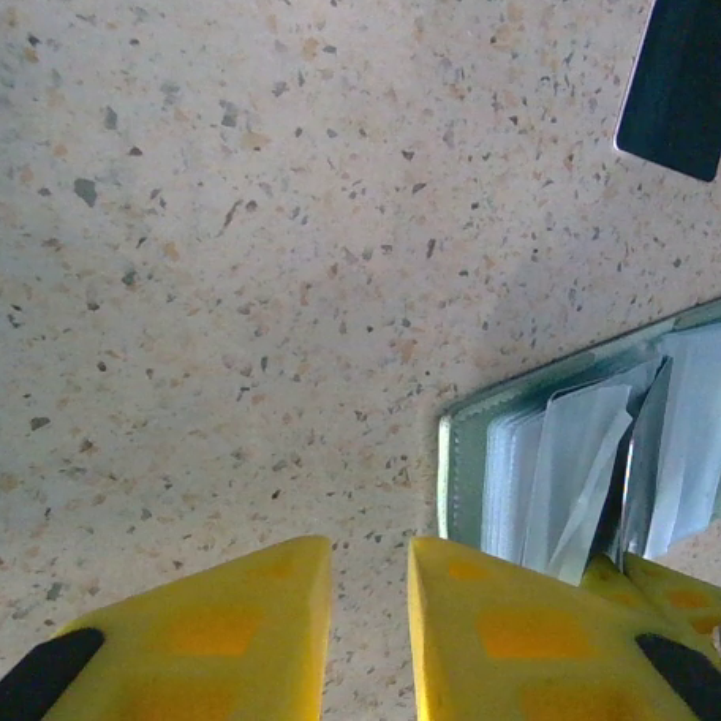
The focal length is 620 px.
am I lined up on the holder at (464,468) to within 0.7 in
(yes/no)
no
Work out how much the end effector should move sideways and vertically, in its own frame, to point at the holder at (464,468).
right by 2.5 cm, down by 3.0 cm
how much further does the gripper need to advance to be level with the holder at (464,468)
~6.1 cm
